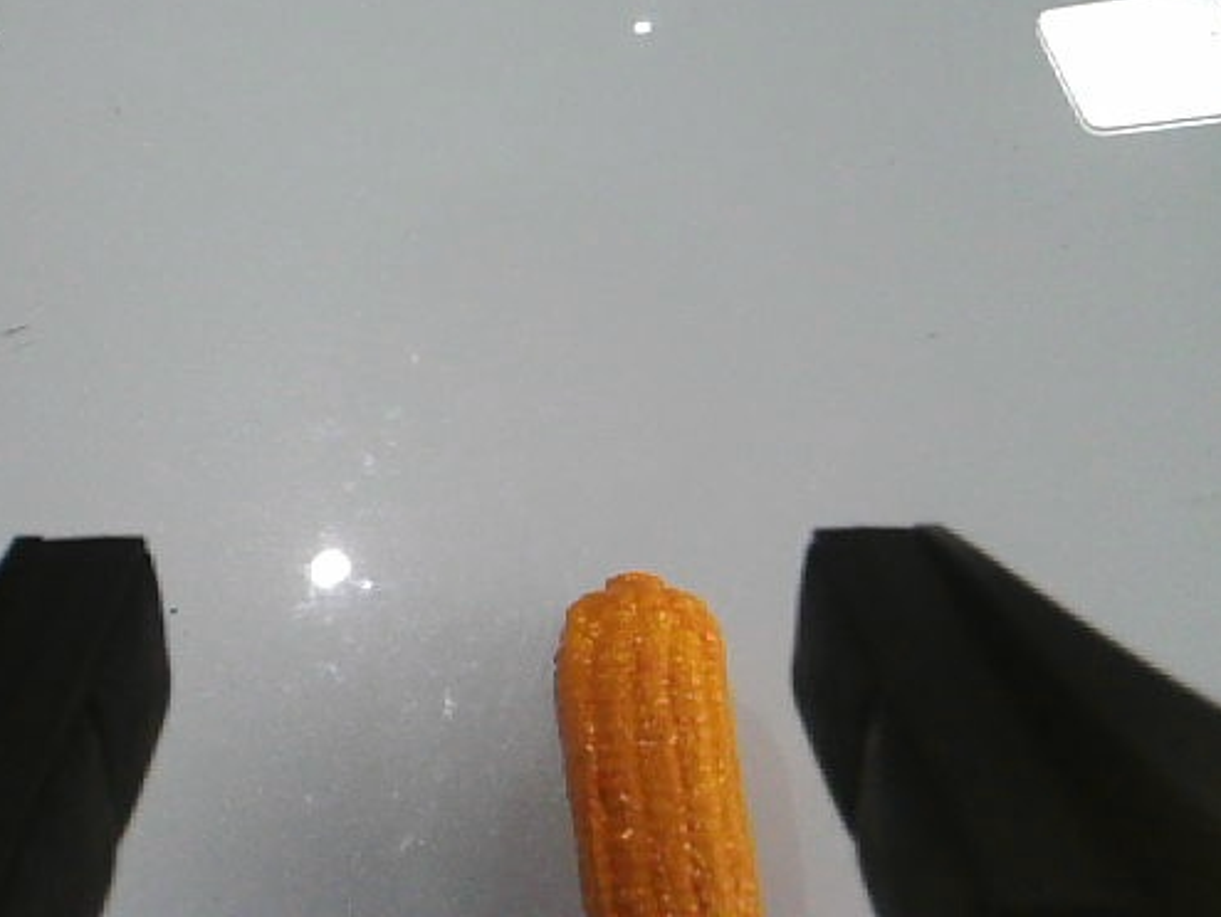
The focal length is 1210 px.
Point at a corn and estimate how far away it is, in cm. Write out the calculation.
Location: (643, 705)
Edges: (567, 762), (733, 739)
Apparent size = sqrt((733 - 567)^2 + (762 - 739)^2) = 168 px
Actual size: about 4.2 cm
Distance = focal length * actual size / apparent size = 1210 * 4.2 / 168 = 30.2 cm
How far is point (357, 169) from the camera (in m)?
0.53
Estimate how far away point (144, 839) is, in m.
0.35
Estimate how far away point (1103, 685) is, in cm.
8.2
